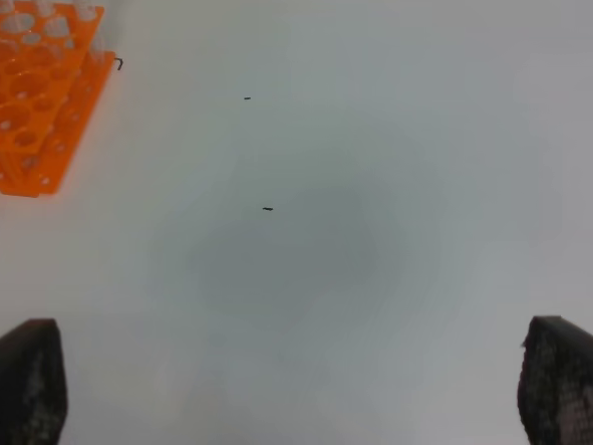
- Gripper-to-test tube at (85,5) alignment offset, please. Measure in metres.
- The planar move that aligns the end effector with the test tube at (85,5) is 0.152 m to the left and 0.037 m up.
- Tell me whether the jaws would still fall short of the test tube at (85,5) once pushed 0.81 m along their axis. Return a boolean.
- False
